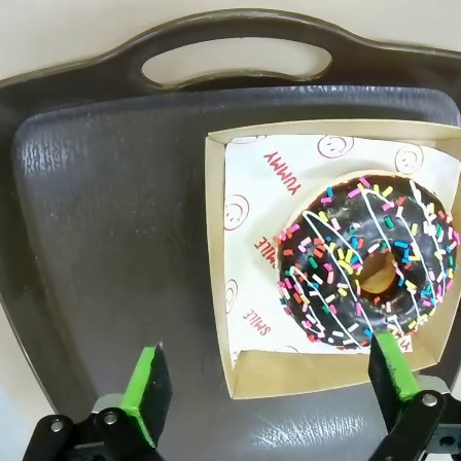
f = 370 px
Let's figure out how wide the sprinkled chocolate donut at pixel (x=370, y=217) is. Give it in inches. Format: JSON
=> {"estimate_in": 3.6}
Where along the depth axis is the box at pixel (x=260, y=374), counting from the camera in inches? Format: JSON
=> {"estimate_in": 8.1}
Where along the depth axis is the sprinkled chocolate donut at pixel (x=370, y=217), counting from the camera in inches? Format: JSON
=> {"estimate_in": 6.3}
